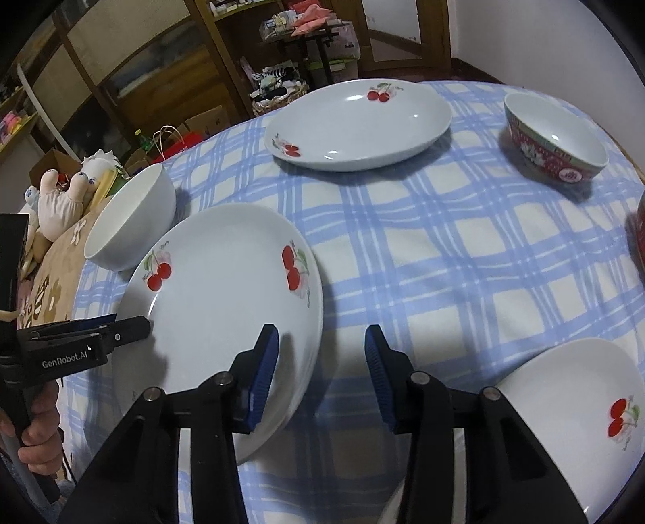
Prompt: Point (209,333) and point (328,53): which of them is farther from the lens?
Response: Point (328,53)

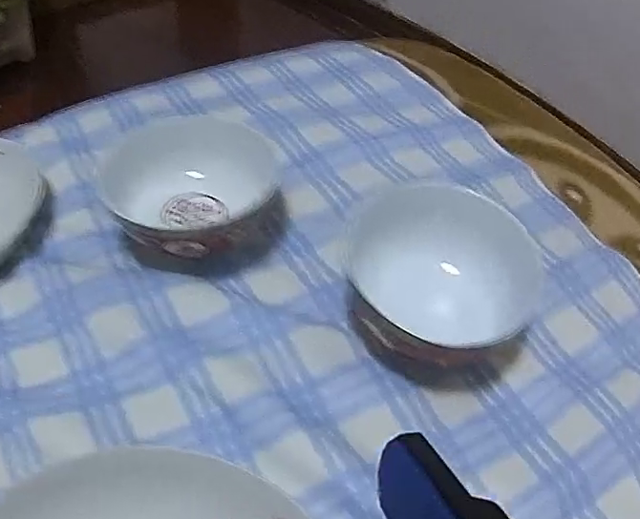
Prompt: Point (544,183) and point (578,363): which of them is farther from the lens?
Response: Point (544,183)

